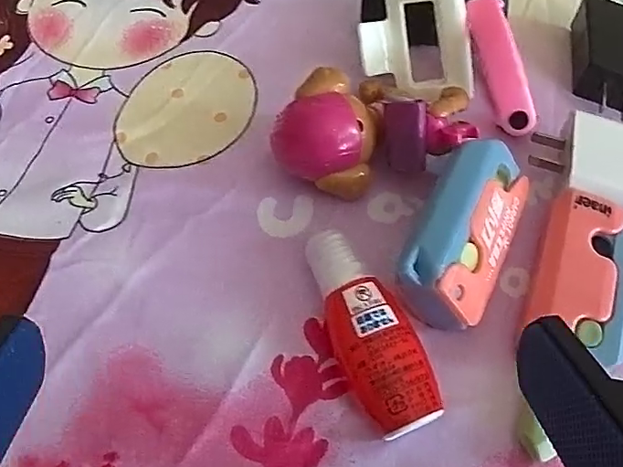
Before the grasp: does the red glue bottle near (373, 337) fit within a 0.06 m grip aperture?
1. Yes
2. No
1

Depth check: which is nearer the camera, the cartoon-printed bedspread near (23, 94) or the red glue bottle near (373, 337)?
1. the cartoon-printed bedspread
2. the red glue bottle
2

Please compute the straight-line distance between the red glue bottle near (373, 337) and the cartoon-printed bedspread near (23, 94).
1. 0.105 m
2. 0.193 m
2

